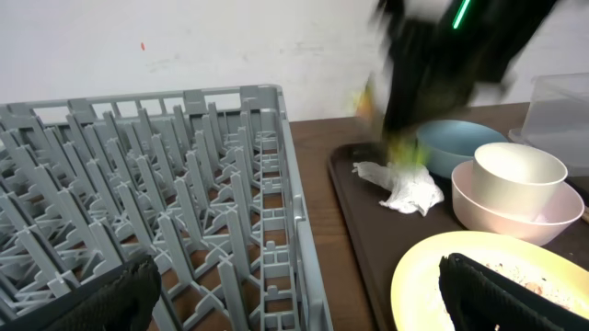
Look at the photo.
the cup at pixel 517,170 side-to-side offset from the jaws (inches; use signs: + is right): 9.4
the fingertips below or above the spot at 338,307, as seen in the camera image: above
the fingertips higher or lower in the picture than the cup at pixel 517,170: lower
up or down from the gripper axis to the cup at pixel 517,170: down
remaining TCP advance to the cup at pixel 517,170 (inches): 8.5
